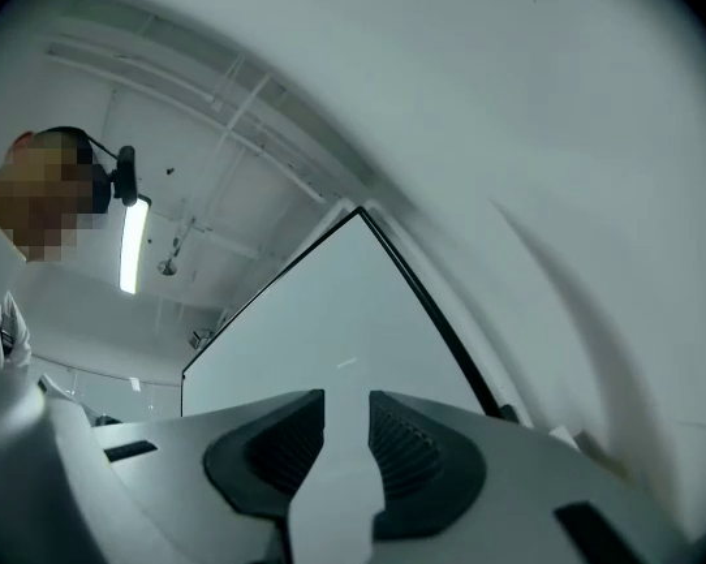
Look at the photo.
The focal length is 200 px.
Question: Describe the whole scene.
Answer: A wide-angle view looks past a gripper with dark, ridged fingertips toward a large white panel with a black frame. A person with a pixelated face and a dark device on their head is at the left edge. The room has pale walls, pipes along the ceiling and a bright elongated light.

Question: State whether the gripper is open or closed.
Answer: Partly open.

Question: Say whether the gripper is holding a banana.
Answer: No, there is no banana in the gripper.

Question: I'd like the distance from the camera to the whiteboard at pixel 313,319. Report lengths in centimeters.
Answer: 44.3

